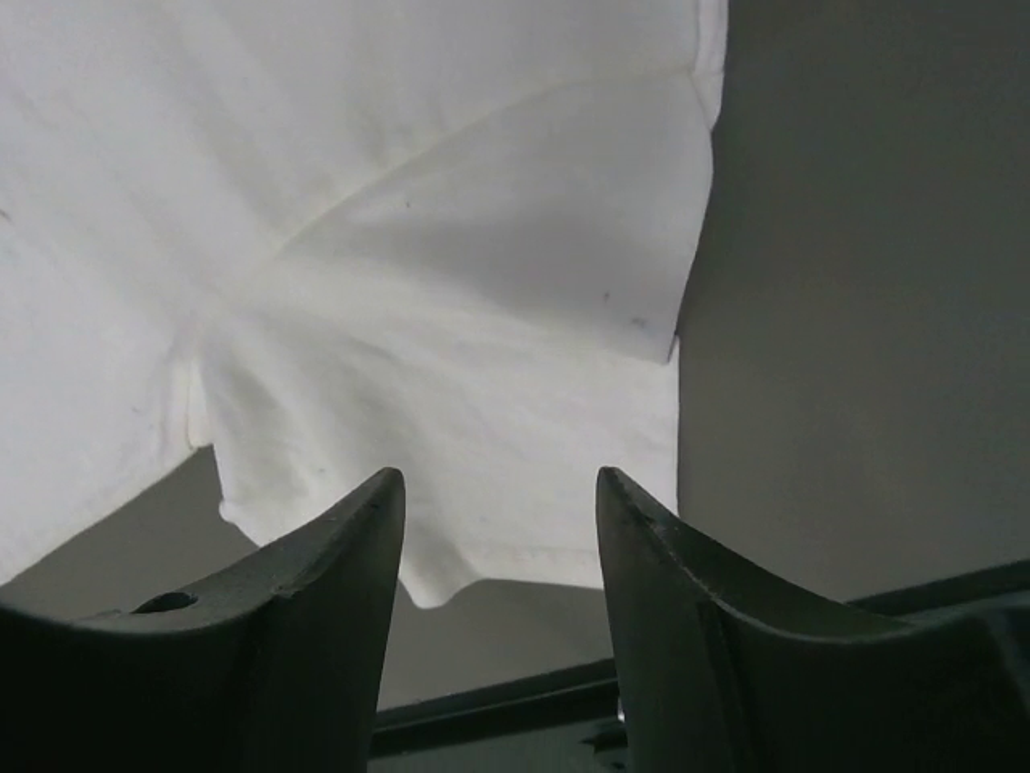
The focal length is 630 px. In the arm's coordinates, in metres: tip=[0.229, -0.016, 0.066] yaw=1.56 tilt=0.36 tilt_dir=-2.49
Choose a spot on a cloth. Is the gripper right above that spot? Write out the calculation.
Cloth: pixel (330, 240)
Going straight down, the gripper lands at: (542, 360)
Error right in the picture ≈ -0.063 m
Error up in the picture ≈ 0.034 m
Picture right, in the arm's axes = (cos(yaw), sin(yaw)) = (cos(1.56), sin(1.56)) = (0.011, 1.000)
Picture up, in the arm's axes = (-sin(yaw), cos(yaw)) = (-1.000, 0.011)
Move = error right × picture right + error up × picture up = -0.063 × (0.011, 1.000) + 0.034 × (-1.000, 0.011) = (-0.035, -0.063) m
Goal = tip + move = (0.229, -0.016) + (-0.035, -0.063) = (0.194, -0.079) m
Distance to move = √((-0.035)² + (-0.063)²) = 0.072 m
Lined up (within 0.02 m)? 0.072 ≥ 0.02, so no
